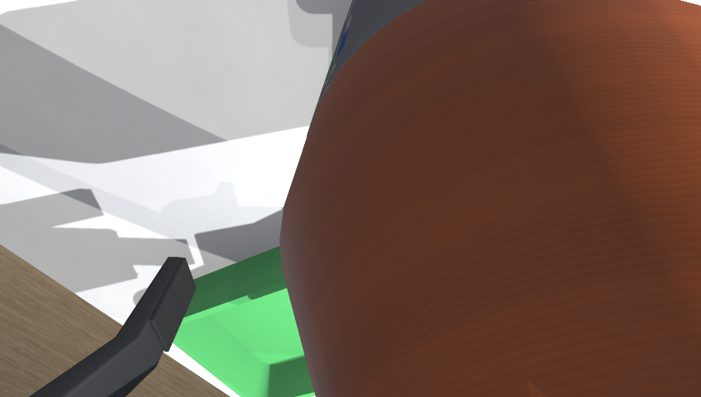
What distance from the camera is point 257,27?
13.6 centimetres

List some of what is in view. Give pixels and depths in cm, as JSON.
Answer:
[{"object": "bottle", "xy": [503, 202], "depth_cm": 1.9}, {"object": "tray", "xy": [247, 331], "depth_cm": 23.5}]

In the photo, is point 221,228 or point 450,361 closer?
point 450,361

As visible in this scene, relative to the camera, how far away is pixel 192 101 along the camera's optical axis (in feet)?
0.51

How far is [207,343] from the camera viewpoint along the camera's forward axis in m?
0.22

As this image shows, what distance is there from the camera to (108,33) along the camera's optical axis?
140mm

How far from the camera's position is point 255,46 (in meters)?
0.14

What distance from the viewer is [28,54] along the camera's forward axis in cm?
14.6

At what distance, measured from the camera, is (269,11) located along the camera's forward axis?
0.13 metres

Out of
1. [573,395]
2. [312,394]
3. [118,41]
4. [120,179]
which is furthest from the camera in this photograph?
[312,394]

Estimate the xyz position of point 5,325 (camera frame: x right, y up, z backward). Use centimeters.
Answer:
(-156.2, -57.4, -170.4)

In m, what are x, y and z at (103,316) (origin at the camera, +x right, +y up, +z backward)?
(-1.068, -0.510, -1.629)

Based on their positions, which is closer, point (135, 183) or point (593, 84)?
point (593, 84)

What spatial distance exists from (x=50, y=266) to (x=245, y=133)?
0.15 meters

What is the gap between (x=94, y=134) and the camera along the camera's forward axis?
6.49 inches

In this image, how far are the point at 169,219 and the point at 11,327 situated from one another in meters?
2.18

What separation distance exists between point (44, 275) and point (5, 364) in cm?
84.0

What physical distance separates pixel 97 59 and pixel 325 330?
0.545 feet
